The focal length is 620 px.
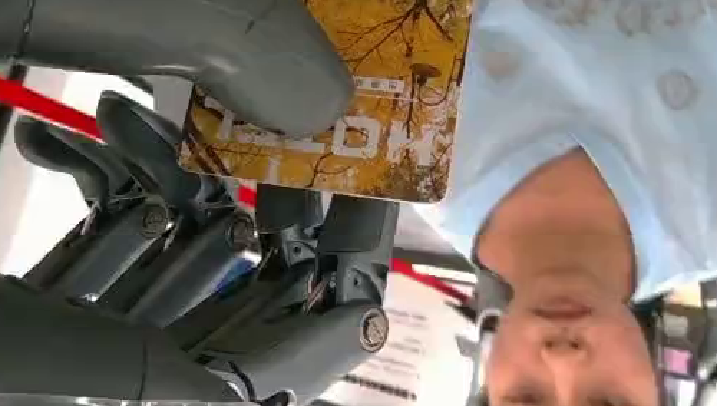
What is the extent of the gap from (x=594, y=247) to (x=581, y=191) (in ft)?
0.180

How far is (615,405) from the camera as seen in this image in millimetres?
509

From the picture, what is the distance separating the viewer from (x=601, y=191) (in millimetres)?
600

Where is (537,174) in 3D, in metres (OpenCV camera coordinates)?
(0.179, -0.029, 0.629)

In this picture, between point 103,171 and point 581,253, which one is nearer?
point 103,171

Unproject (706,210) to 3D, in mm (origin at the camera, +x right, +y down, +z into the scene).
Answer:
(332, 7, 601)

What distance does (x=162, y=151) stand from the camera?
0.160 metres

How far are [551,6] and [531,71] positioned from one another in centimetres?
7.2

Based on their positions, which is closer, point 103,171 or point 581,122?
point 103,171

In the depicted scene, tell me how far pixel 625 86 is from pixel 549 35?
92 millimetres

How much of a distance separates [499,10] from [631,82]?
15.4cm

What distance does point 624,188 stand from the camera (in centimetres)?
59.9

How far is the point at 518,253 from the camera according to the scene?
621 mm

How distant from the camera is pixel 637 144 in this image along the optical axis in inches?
23.86

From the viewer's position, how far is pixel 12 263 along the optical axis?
2.929m

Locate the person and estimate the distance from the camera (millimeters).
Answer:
(648, 46), 619 millimeters

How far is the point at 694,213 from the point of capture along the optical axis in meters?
0.601
